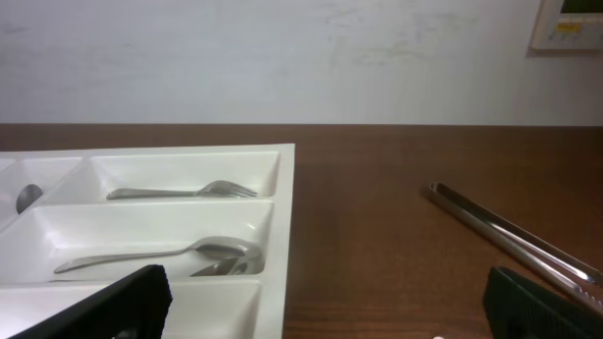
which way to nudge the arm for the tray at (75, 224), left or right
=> Left.
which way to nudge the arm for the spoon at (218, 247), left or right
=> Left.
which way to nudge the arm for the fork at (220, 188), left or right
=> Left.
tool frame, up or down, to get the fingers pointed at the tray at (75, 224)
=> Down.
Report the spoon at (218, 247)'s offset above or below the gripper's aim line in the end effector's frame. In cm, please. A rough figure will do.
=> Down by 15 cm.
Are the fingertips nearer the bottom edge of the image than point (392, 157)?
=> Yes.
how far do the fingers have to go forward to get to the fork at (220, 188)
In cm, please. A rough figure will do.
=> 30 cm.
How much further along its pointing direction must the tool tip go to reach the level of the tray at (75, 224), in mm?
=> 203 mm.
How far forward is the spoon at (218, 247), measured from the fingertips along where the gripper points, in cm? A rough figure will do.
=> 19 cm.
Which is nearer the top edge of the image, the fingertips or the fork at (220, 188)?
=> The fork at (220, 188).
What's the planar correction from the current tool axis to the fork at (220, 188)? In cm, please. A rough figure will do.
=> Left by 13 cm, then down by 14 cm.
